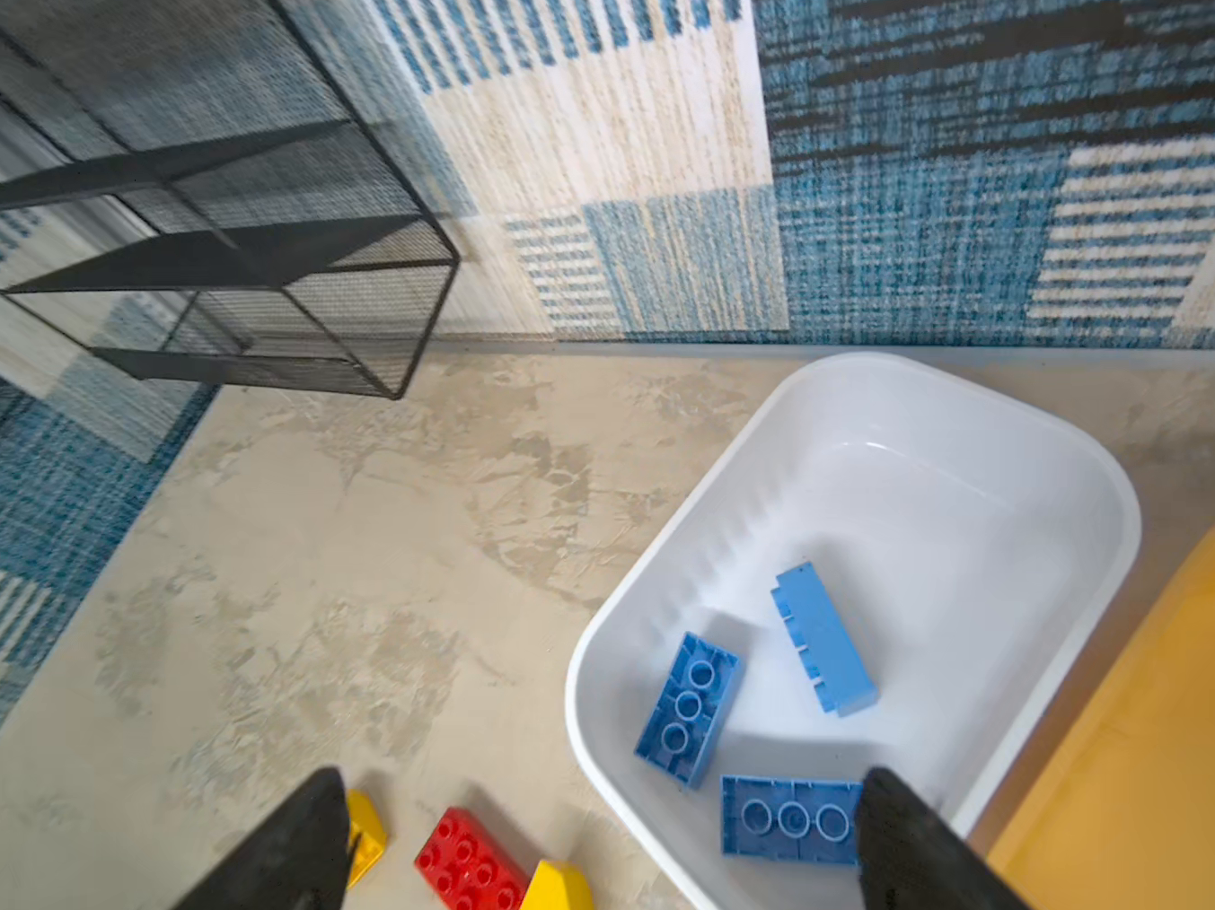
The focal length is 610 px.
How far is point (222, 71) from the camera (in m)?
0.407
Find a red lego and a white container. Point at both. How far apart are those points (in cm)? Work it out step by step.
Red lego: at (464, 867), depth ≈ 31.1 cm
White container: at (955, 508), depth ≈ 32.2 cm
Gap in the image plane ≈ 31.0 cm
Depth gap = 32.2 - 31.1 = 1.1 cm
Total distance = √(gap in the image plane² + depth gap²) = √(31.0² + 1.1²) = 31.0 cm
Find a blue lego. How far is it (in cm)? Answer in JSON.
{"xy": [830, 657], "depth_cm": 28.1}
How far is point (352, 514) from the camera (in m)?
0.492
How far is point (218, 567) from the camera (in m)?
0.517
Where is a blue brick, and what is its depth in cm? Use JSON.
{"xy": [782, 818], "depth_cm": 26.7}
